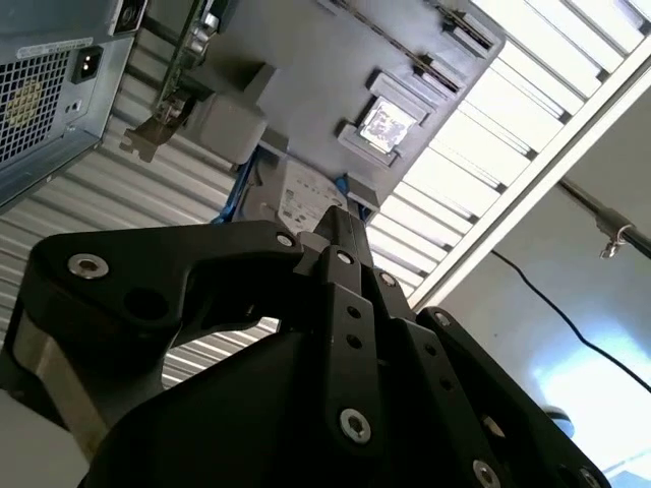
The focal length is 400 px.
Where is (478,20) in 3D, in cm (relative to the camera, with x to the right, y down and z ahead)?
(10.8, -15.7, 28.1)

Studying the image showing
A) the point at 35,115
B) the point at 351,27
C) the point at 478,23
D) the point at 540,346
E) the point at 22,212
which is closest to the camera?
the point at 35,115

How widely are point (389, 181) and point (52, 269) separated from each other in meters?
0.326

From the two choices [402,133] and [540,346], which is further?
[540,346]

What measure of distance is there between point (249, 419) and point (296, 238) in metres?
0.062

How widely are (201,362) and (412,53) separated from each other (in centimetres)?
41.9

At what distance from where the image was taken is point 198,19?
0.235 metres

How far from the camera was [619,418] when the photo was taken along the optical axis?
203.2 centimetres

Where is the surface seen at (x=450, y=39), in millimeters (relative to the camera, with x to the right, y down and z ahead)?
(96, -157, 306)

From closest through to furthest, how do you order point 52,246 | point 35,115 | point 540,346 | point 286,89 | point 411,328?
point 52,246
point 411,328
point 35,115
point 286,89
point 540,346

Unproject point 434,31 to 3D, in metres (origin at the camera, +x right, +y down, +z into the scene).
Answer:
(0.084, -0.161, 0.303)

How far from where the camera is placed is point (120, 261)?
0.075m

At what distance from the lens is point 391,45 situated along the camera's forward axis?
0.308 meters

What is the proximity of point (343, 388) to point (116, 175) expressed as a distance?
370 millimetres

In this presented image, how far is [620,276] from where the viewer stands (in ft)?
5.021

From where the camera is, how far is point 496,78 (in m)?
0.330

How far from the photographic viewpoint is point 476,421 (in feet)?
0.246

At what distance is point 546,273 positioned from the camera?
4.952 feet

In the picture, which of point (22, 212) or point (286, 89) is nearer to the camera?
point (286, 89)

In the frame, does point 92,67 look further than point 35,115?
Yes

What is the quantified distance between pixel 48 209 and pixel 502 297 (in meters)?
1.537

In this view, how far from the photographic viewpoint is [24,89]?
229 mm

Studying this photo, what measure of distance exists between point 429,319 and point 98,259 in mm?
84
